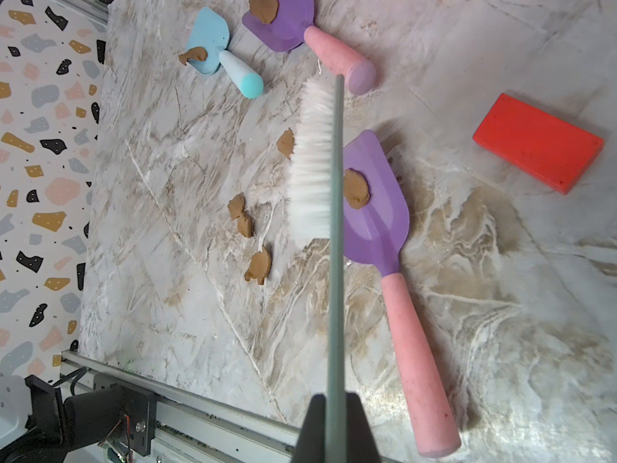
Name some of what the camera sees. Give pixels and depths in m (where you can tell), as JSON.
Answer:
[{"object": "light-blue trowel", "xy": [211, 36], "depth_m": 0.440}, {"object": "brush", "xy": [314, 167]}]

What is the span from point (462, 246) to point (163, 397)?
42.3cm

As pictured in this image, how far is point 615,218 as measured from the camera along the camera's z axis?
16.1 centimetres

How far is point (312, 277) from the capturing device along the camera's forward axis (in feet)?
0.98

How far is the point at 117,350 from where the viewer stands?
0.56m

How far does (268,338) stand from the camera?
1.077ft

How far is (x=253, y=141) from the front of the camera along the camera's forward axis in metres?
0.37

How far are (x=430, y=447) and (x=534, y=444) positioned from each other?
57 mm

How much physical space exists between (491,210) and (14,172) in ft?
2.84

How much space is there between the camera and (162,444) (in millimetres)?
435

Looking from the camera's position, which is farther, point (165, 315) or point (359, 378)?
point (165, 315)

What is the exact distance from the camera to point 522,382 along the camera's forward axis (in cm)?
18.4

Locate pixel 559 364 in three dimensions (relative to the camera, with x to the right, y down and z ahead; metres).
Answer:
(0.137, 0.067, 0.173)

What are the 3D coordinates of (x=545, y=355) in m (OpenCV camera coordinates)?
(0.132, 0.064, 0.177)

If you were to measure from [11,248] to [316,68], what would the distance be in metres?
0.72

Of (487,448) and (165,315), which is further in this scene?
(165,315)

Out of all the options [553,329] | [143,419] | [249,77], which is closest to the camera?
[553,329]

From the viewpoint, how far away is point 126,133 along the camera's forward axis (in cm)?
62.8
